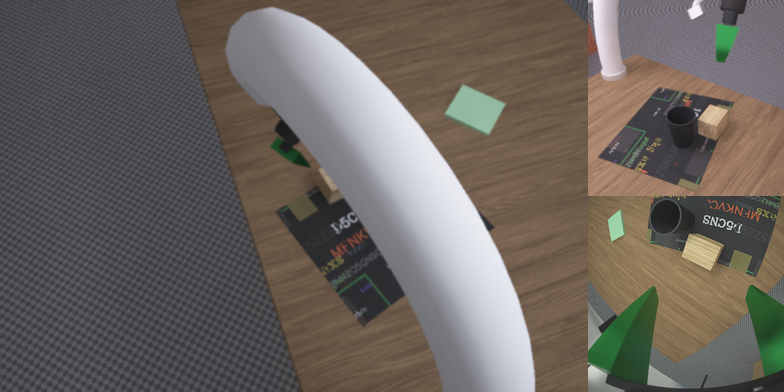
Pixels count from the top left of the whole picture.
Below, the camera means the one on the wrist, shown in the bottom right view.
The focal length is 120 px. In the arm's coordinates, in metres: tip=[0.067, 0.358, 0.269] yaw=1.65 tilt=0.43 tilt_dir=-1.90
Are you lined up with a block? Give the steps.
Block: at (702, 250)
Where the gripper would land: (726, 256)
Offset right in the image ≈ -0.043 m
Offset up in the image ≈ 0.015 m
Image right, in the arm's axes = (cos(yaw), sin(yaw)) = (cos(1.65), sin(1.65)) = (-0.079, 0.997)
Image up, in the arm's axes = (-sin(yaw), cos(yaw)) = (-0.997, -0.079)
Move = offset right × image right + offset up × image up = -0.043 × (-0.079, 0.997) + 0.015 × (-0.997, -0.079) = (-0.012, -0.044) m
New position = tip + move = (0.067, 0.358) + (-0.012, -0.044) = (0.055, 0.314) m
Length of the move = √((-0.012)² + (-0.044)²) = 0.046 m
Lined up (within 0.02 m)? 0.046 ≥ 0.02, so no
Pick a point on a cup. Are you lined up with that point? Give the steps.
Cup: at (670, 217)
Where the gripper would land: (726, 256)
Offset right in the image ≈ -0.122 m
Offset up in the image ≈ 0.086 m
Image right, in the arm's axes = (cos(yaw), sin(yaw)) = (cos(1.65), sin(1.65)) = (-0.079, 0.997)
Image up, in the arm's axes = (-sin(yaw), cos(yaw)) = (-0.997, -0.079)
Move = offset right × image right + offset up × image up = -0.122 × (-0.079, 0.997) + 0.086 × (-0.997, -0.079) = (-0.076, -0.128) m
New position = tip + move = (0.067, 0.358) + (-0.076, -0.128) = (-0.009, 0.230) m
Length of the move = √((-0.076)² + (-0.128)²) = 0.149 m
Lined up (within 0.02 m)? 0.149 ≥ 0.02, so no
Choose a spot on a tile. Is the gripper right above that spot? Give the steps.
Tile: at (616, 225)
Where the gripper would land: (726, 256)
Offset right in the image ≈ -0.372 m
Offset up in the image ≈ 0.107 m
Image right, in the arm's axes = (cos(yaw), sin(yaw)) = (cos(1.65), sin(1.65)) = (-0.079, 0.997)
Image up, in the arm's axes = (-sin(yaw), cos(yaw)) = (-0.997, -0.079)
Move = offset right × image right + offset up × image up = -0.372 × (-0.079, 0.997) + 0.107 × (-0.997, -0.079) = (-0.077, -0.379) m
New position = tip + move = (0.067, 0.358) + (-0.077, -0.379) = (-0.010, -0.021) m
Length of the move = √((-0.077)² + (-0.379)²) = 0.387 m
Lined up (within 0.02 m)? 0.387 ≥ 0.02, so no
